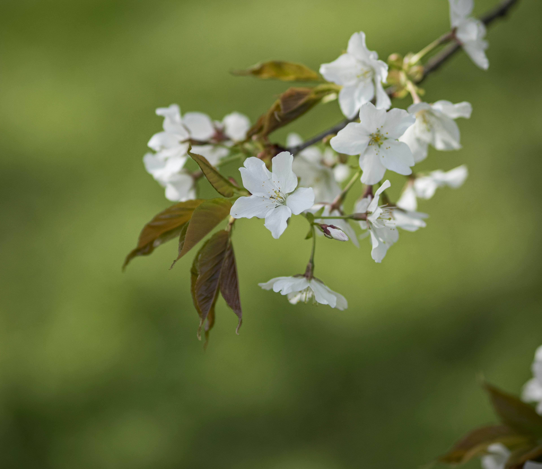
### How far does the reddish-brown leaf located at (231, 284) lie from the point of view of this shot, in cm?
Roughly 22.6 cm.

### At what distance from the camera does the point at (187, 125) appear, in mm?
Roughly 274 mm.

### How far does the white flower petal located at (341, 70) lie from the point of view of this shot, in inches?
Roughly 9.8 in.

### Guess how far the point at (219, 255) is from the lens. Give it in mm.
Roughly 227 mm.

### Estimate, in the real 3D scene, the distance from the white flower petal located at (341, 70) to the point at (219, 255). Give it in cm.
Roughly 8.3 cm.

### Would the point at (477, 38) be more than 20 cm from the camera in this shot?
Yes.

